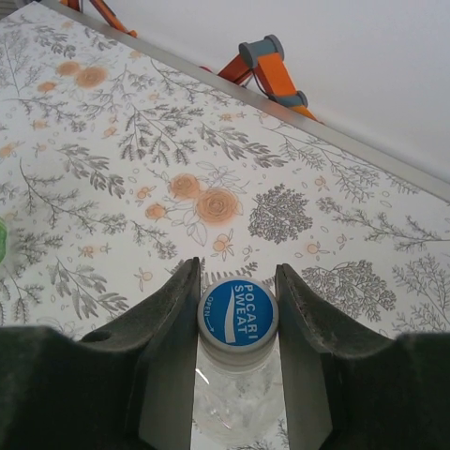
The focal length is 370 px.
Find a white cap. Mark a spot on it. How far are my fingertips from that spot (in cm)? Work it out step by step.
Where the fingertips would meet: pixel (240, 271), depth ≈ 14.9 cm
White cap: pixel (237, 313), depth ≈ 12.9 cm
Forward = object depth − fingertip depth = 12.9 − 14.9 = -2.0 cm
Right of the fingertips ≈ -0.1 cm
Down from the fingertips ≈ 1.2 cm
Straight-line distance = √(forward² + right² + down²) = √((-2.0)² + (-0.1)² + 1.2²) = 2.3 cm
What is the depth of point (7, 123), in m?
0.43
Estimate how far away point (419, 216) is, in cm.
33.0
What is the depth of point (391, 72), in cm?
32.9
